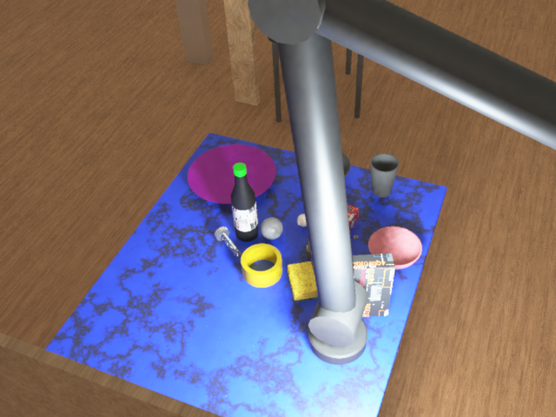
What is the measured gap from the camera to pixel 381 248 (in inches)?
60.18

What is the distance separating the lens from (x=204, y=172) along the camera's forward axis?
5.758ft

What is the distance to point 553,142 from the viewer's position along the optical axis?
0.780 m

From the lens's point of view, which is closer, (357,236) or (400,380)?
(357,236)

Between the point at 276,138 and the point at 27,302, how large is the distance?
1.297 metres

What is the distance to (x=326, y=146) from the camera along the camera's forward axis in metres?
0.938

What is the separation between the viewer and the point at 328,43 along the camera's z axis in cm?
83.9

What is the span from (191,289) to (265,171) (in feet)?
1.447

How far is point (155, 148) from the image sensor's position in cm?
285.1

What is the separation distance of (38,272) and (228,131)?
1083 millimetres

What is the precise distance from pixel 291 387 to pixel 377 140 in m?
1.749

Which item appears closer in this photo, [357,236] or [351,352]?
[351,352]

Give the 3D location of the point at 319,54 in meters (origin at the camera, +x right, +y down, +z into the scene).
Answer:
(0.057, -0.211, 0.834)

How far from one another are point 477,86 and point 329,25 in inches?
7.96

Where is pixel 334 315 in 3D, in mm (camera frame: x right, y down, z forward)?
(113, 214, 1212)

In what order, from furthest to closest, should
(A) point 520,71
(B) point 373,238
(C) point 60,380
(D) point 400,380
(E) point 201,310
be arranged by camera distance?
(D) point 400,380
(B) point 373,238
(E) point 201,310
(C) point 60,380
(A) point 520,71

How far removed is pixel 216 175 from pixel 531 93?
110.7cm

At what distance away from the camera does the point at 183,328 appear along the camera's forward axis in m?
1.392

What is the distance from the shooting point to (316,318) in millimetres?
1228

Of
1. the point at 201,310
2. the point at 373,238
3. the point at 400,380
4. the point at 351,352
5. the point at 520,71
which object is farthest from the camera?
the point at 400,380

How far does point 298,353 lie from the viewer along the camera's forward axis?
1.335 m

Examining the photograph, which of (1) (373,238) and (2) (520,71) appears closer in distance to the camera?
(2) (520,71)

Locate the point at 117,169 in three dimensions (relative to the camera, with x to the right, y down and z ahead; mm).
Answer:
(-725, -175, 2754)
